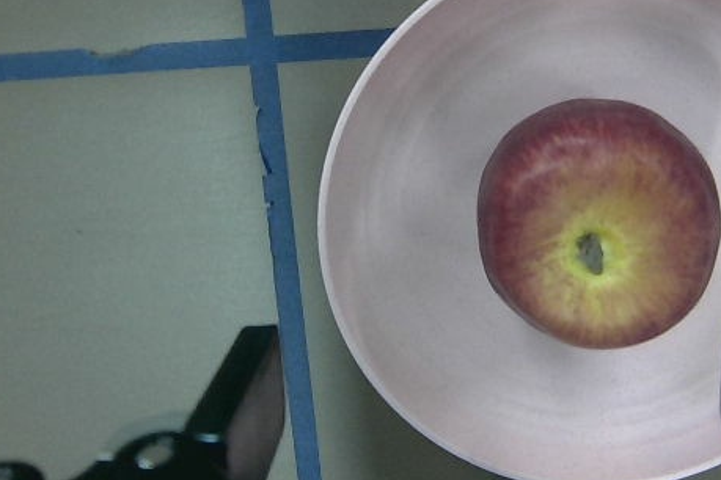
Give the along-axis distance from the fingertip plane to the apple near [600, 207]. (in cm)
Close to 4.9 cm.
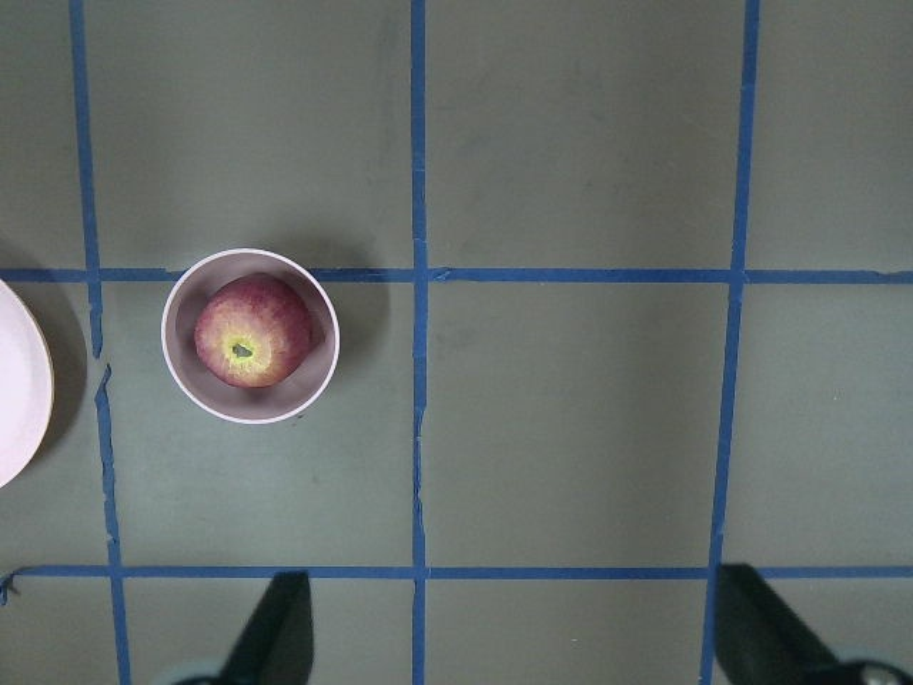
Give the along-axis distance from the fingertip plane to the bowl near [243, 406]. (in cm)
Close to 31.3 cm.
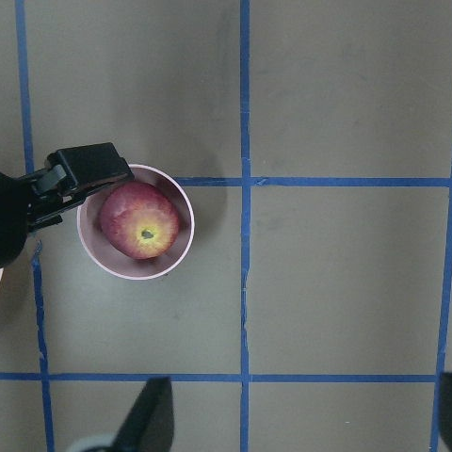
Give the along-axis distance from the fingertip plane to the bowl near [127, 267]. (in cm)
Close to 31.0 cm.
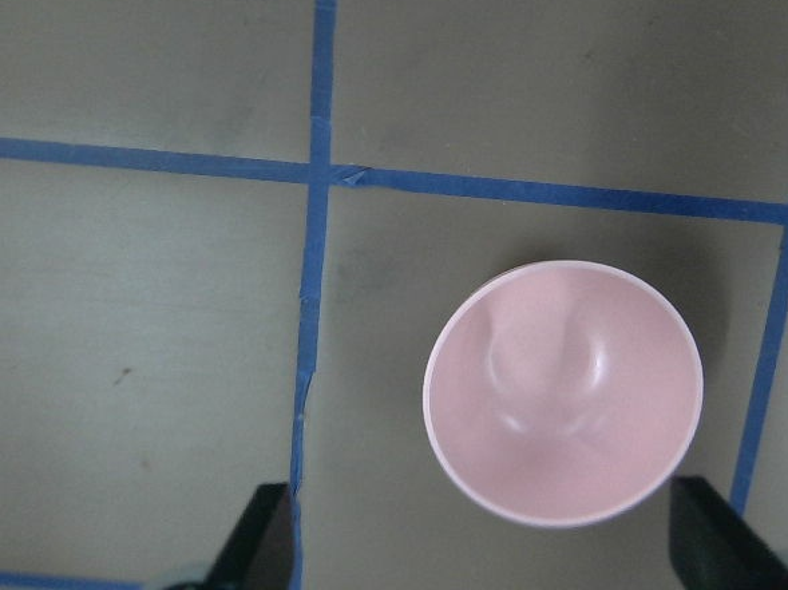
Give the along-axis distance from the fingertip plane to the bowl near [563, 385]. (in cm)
Close to 15.9 cm.
